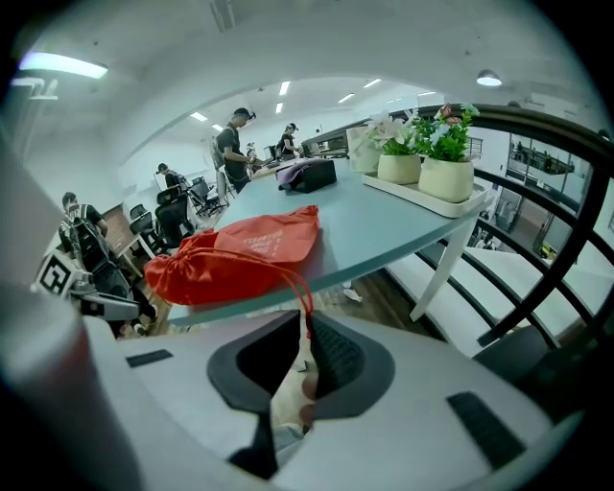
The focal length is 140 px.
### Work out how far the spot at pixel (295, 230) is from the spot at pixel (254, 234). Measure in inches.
3.3

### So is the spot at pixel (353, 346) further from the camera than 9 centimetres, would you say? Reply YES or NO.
NO

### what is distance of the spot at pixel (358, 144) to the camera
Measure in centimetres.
49.7

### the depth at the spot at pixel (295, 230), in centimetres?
24.0

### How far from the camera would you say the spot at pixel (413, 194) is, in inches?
10.1

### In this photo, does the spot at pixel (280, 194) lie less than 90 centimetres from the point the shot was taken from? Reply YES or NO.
YES

